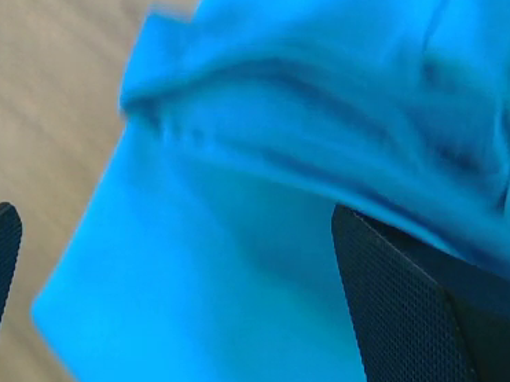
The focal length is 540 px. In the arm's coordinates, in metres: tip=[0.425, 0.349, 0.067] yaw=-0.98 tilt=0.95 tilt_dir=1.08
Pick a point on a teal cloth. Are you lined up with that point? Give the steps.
Teal cloth: at (403, 50)
Spot straight below the gripper: (233, 195)
Offset right in the image: about 0.053 m
Offset up in the image: about 0.044 m
Image right, in the arm's axes = (cos(yaw), sin(yaw)) = (cos(-0.98), sin(-0.98)) = (0.557, -0.830)
Image up, in the arm's axes = (-sin(yaw), cos(yaw)) = (0.830, 0.557)
Move = offset right * image right + offset up * image up = 0.053 * (0.557, -0.830) + 0.044 * (0.830, 0.557) = (0.066, -0.019) m
Goal = tip + move = (0.425, 0.349) + (0.066, -0.019) = (0.491, 0.330) m
Length of the move = sqrt(0.066^2 + (-0.019)^2) = 0.069 m
Lined up (within 0.02 m)? 0.069 >= 0.02, so no
